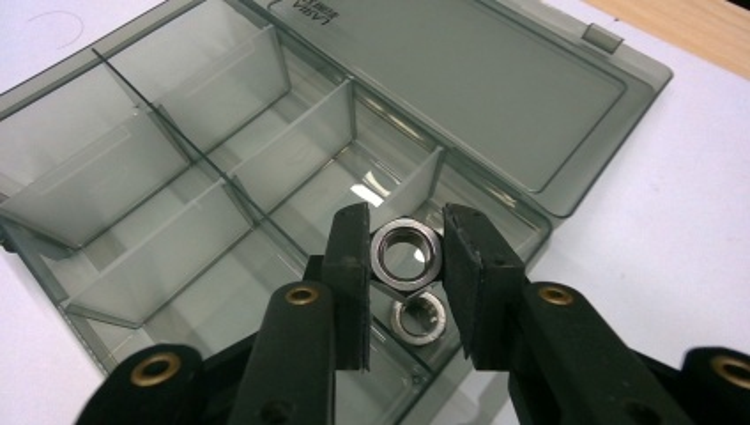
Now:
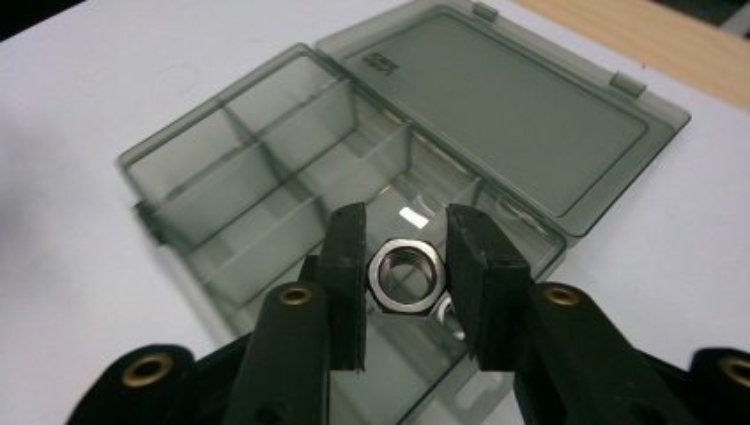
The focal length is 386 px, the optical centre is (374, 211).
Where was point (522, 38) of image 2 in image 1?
out of view
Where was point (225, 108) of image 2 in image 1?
[109, 64]
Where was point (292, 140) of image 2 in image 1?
[203, 105]
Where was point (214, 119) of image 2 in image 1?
[95, 78]
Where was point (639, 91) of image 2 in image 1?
[615, 45]
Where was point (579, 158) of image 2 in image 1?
[553, 123]
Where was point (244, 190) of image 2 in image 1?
[141, 172]
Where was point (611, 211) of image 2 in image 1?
[590, 184]
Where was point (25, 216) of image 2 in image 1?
out of view
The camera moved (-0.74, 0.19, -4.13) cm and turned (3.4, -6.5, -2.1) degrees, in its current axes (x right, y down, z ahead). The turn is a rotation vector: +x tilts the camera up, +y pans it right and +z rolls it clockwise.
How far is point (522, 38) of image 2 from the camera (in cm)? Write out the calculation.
In image 1: out of view, so can't triangulate
Estimated depth ≈ 27.8 cm
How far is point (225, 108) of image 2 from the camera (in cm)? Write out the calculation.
In image 1: (109, 64)
Lens distortion: small
With the camera's turn undone = (109, 64) rotated by (-3.4, 6.5, 2.1) degrees = (178, 90)
Shift in x = 178 − 225 = -47 px
Pixels from centre = 178 − 374 = -196 px
Depth = (focal length × move right − pixels from centre × move ahead) ÷ shift = (386 × (-0.74) − (-196) × (-4.13)) ÷ (-47) = (-285.64 − 809.48) ÷ (-47) = -1095.12 ÷ (-47) = 23.3 cm
